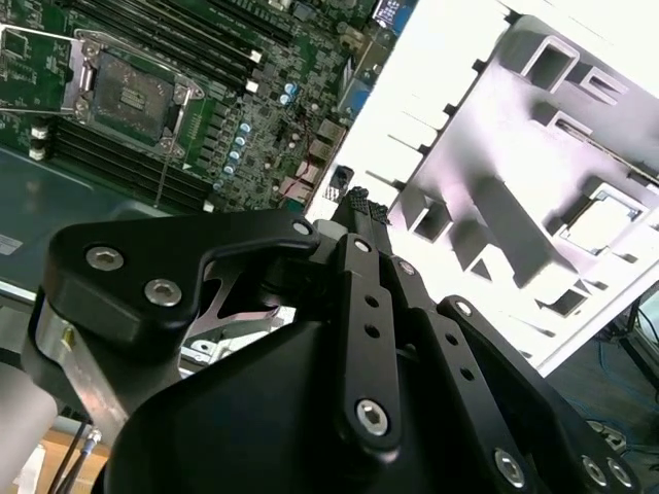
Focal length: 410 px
Prompt: I'm checking: the surface at (x=84, y=315) further than 10 centimetres from the camera? Yes or no?
Response: No.

Prompt: From the camera, how far is the surface at (x=357, y=350)? (Unit: centimeters)
Response: 7.6 centimetres.

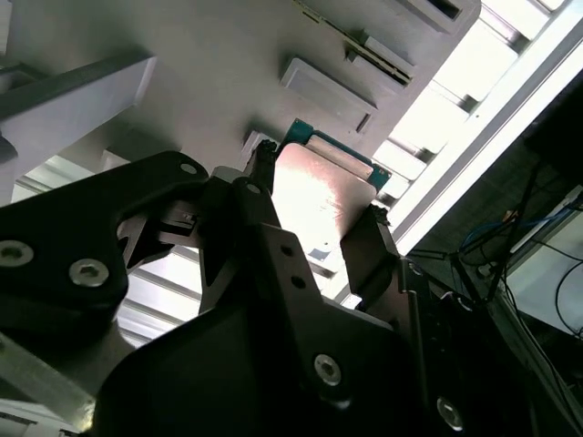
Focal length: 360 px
Prompt: I'm checking: the surface at (x=114, y=189) further than 20 centimetres from the camera? Yes or no?
Response: No.

Prompt: From the camera, how far is the surface at (x=377, y=331)? (Unit: centimeters)
Response: 8.4 centimetres.

